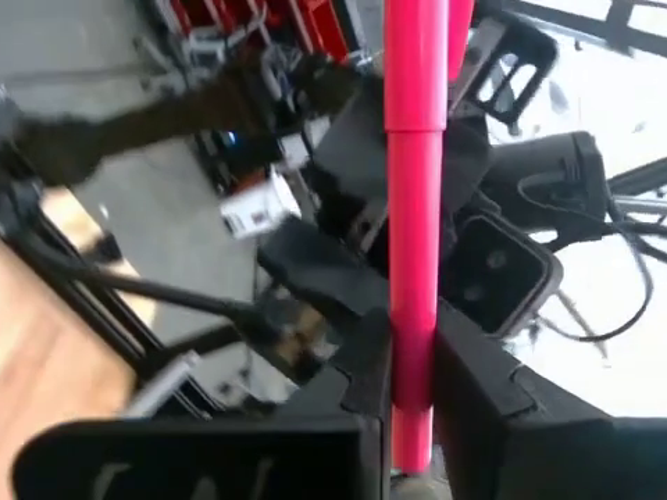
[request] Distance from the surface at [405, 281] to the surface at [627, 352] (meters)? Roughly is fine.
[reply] 3.51 m
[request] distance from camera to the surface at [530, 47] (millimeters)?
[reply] 164 mm
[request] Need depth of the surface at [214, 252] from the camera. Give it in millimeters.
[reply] 3861 mm
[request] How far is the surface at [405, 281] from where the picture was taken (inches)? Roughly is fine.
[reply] 3 in
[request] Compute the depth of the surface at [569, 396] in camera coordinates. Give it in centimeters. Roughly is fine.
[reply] 6 cm
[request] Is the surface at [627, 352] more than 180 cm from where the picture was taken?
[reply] Yes
